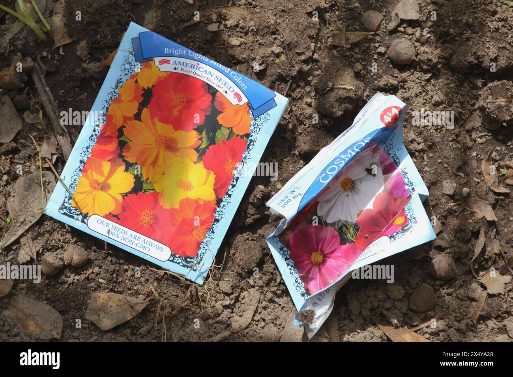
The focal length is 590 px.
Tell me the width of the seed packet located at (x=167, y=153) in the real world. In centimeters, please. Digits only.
8.2
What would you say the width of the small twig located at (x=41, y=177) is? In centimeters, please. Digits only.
0.1
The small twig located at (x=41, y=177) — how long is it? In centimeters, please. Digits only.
3.6
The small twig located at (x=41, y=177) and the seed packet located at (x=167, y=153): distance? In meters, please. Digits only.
0.060
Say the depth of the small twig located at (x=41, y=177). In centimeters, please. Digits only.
27.8
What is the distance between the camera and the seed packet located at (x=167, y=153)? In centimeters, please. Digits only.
28.0
